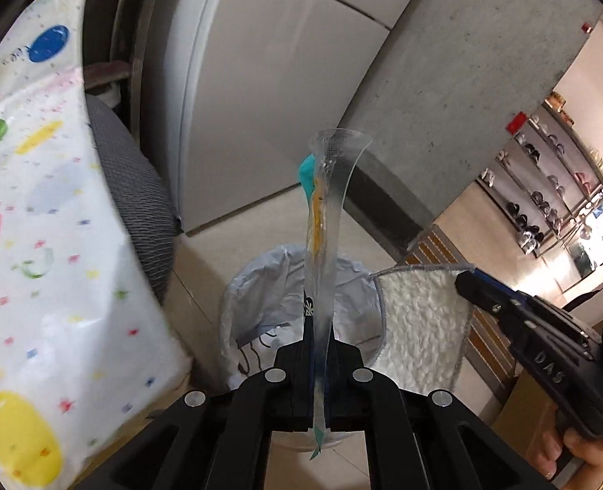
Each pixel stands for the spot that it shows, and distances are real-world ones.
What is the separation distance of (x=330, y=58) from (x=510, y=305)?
0.579 m

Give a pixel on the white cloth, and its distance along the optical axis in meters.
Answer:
[421,323], 0.179 meters

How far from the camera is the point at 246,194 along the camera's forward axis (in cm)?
68.7

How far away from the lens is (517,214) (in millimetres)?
1688

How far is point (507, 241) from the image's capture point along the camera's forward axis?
145.1cm

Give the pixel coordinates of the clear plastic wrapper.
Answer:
(325, 244)

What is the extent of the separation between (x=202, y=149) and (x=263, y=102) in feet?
0.503

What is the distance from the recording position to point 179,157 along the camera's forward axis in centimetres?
44.9

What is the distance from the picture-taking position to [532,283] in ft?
4.265

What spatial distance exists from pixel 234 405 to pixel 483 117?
787 mm

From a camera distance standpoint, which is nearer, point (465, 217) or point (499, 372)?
point (499, 372)

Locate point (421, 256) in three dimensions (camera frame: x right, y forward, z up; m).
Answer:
(0.451, 0.890, -0.040)

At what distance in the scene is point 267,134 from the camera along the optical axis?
0.552 m

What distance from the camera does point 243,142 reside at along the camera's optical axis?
518 mm

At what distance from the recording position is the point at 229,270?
61.5 cm

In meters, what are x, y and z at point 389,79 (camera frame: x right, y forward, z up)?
(0.261, 0.635, 0.515)

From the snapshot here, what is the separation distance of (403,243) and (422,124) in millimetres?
426

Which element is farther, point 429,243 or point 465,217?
point 465,217

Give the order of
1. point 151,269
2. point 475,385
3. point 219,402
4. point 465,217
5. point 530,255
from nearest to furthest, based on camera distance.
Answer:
point 219,402, point 151,269, point 475,385, point 465,217, point 530,255
